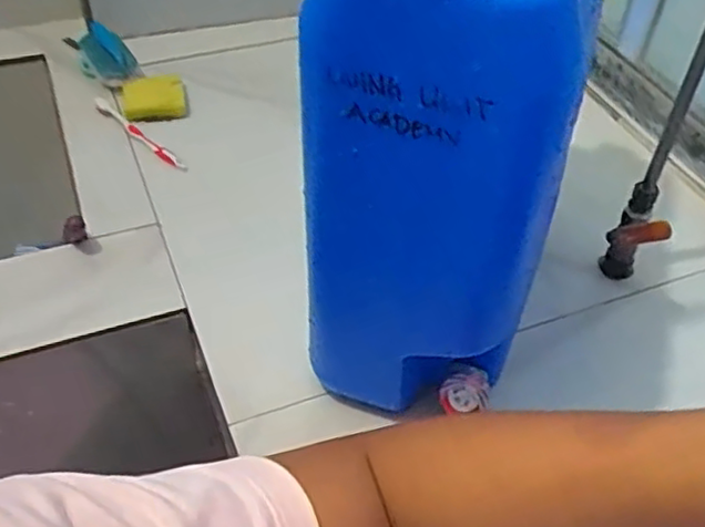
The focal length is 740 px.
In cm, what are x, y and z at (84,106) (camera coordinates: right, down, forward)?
(-34.6, -20.3, 95.7)

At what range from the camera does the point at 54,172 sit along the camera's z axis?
43.40 inches

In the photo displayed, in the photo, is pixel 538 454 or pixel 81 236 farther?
pixel 81 236

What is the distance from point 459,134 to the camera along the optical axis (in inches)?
16.42

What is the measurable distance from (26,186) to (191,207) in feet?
0.97

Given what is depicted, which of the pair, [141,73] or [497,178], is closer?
[497,178]

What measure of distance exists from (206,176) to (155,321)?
323 mm

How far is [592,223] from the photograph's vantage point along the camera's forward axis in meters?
1.01

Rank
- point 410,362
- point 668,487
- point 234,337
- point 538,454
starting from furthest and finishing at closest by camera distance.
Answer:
point 234,337
point 410,362
point 538,454
point 668,487

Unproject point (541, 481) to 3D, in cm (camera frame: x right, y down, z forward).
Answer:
(7.0, 8.1, 27.5)

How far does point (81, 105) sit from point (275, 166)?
264mm

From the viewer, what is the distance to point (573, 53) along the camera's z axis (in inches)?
15.58

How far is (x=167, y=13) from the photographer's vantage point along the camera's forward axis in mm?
1225

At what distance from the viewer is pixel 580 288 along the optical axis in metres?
0.74

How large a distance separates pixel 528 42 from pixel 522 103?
3.6 centimetres

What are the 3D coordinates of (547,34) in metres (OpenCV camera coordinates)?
(0.100, -0.118, 0.381)

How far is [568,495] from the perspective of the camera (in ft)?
0.88

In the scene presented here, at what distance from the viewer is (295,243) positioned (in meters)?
1.06

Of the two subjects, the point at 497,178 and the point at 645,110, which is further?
the point at 645,110

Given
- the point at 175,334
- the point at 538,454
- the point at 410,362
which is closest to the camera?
the point at 538,454

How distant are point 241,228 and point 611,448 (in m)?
0.83

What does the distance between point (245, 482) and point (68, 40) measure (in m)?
0.91

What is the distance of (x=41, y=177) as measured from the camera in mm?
1114
